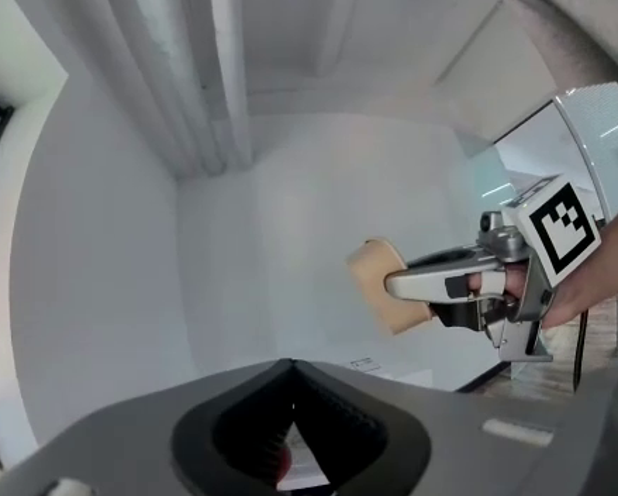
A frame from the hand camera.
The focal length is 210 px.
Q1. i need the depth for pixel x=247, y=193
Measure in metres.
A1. 1.26 meters

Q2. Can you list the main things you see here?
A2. Hand-held gripper, tan object, marker cube, person's arm, pale walls, ceiling pipes, dark gripper fingers

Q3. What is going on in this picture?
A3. In a pale-walled room with pipes overhead, a person's hand works a metallic gripper that holds a tan object, seen past the dark fingers of another gripper.

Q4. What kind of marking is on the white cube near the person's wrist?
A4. It has a black and white square pattern made of blocky shapes, like a fiducial marker.

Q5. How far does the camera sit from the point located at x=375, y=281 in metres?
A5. 0.22 meters

